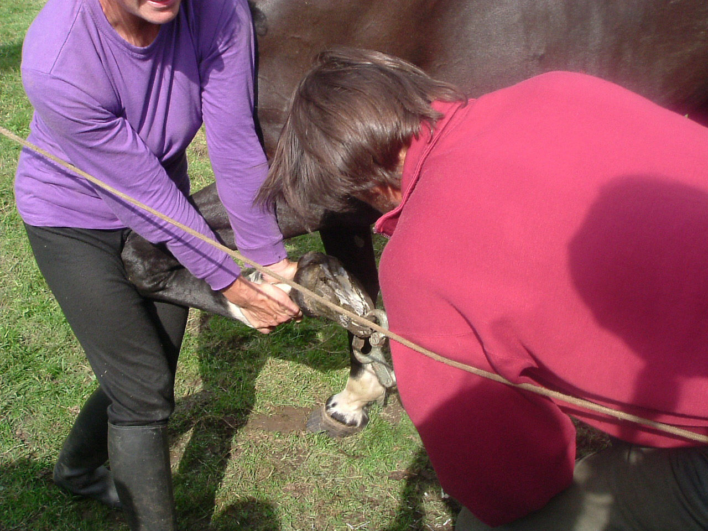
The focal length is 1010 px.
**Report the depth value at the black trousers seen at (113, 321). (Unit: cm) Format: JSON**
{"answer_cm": 221.1}

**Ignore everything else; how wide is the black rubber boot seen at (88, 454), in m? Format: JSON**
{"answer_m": 0.120}

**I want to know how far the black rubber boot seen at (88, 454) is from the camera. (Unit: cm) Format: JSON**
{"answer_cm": 249.7}

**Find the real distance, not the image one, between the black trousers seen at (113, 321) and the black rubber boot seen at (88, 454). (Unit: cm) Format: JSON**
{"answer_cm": 46.6}

